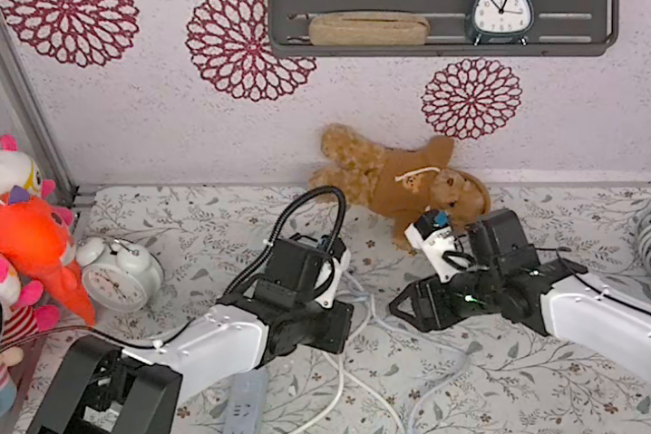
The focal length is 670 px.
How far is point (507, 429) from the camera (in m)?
0.94
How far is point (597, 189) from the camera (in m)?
1.24
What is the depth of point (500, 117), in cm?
118.6
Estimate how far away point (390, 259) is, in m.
1.14
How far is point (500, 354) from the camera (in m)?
1.02
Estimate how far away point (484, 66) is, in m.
1.10
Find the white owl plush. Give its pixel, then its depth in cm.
(8, 168), 97.0 cm
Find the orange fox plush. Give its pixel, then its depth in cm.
(16, 223), 88.2 cm
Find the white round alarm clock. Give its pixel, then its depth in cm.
(121, 277), 98.9 cm
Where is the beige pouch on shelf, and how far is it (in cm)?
(333, 29), 89.8 cm
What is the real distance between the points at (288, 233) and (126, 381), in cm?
65.4
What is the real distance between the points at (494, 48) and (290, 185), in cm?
47.5
